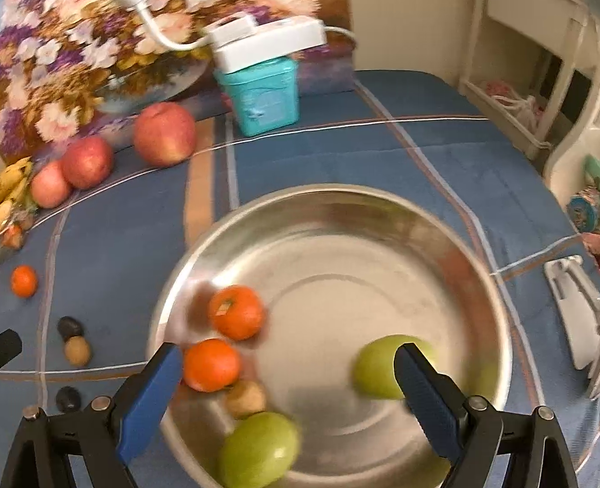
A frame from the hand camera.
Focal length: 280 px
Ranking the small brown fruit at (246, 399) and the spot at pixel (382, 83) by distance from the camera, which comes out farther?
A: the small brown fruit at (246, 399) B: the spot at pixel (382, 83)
B
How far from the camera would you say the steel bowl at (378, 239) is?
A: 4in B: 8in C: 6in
B
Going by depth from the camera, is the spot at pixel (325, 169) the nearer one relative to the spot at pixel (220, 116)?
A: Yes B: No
A
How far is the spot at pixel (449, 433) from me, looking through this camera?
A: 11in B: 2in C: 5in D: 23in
B
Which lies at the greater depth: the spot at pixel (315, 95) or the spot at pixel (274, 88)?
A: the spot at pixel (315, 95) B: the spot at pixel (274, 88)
A
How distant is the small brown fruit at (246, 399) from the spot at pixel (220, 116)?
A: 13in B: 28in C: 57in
A
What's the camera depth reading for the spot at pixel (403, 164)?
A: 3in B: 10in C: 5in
B
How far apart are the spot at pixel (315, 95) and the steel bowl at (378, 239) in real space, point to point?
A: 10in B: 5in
A
